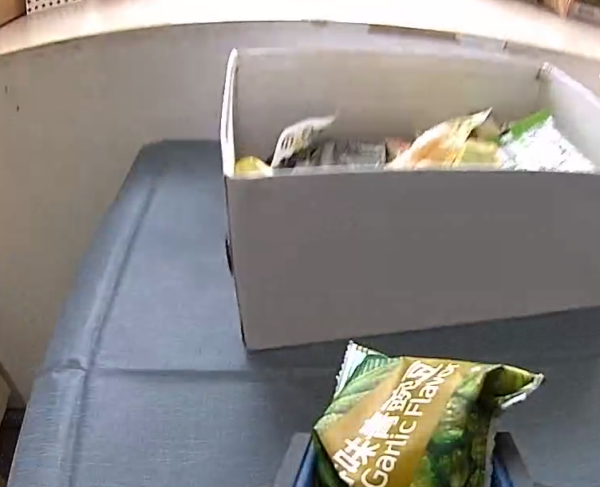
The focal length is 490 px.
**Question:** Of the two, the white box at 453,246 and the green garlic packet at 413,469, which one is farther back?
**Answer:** The white box is the more distant one.

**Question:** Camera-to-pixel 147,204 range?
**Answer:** Pixel 147,204 sits about 0.421 m away.

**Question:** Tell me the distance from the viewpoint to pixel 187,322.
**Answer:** It's about 0.311 m away.

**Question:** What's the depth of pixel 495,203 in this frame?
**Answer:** I'd estimate 0.243 m.

